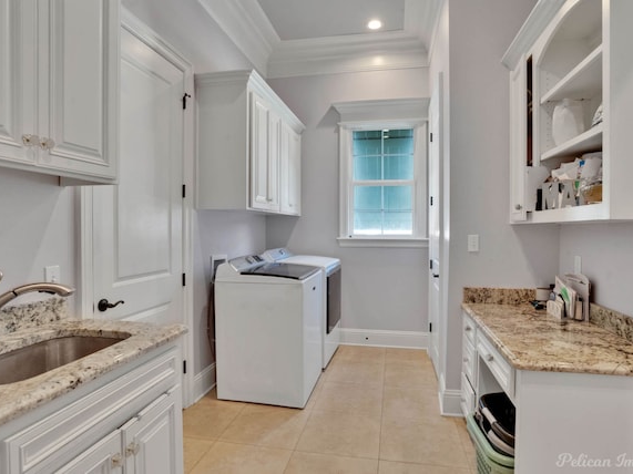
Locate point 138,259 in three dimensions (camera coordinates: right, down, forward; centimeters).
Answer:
(-102, 13, 210)

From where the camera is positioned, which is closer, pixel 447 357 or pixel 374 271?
pixel 447 357

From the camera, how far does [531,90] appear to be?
2009 millimetres

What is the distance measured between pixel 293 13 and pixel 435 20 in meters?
1.27

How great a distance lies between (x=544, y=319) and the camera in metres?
1.92

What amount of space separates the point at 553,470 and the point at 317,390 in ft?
5.86

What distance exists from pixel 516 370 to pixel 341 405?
1516mm

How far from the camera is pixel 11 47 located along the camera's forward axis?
1.10m

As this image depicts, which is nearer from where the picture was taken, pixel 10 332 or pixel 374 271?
pixel 10 332

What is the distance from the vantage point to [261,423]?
2.41 m

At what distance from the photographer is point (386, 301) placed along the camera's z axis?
3.87 metres

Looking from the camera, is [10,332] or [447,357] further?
[447,357]

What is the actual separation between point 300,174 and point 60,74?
2.86 m

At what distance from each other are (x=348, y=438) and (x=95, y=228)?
6.09 ft

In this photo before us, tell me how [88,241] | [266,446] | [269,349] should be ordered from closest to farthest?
1. [88,241]
2. [266,446]
3. [269,349]

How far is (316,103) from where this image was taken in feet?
13.1

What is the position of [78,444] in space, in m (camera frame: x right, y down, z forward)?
(-0.66, 0.58, 1.02)

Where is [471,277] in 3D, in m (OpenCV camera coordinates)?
(1.03, 0.27, 2.38)

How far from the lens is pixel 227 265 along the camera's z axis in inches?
107

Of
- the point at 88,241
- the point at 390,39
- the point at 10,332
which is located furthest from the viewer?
the point at 390,39

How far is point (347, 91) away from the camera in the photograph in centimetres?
392

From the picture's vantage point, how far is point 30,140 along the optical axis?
1161mm

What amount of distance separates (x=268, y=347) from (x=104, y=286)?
1.17 meters
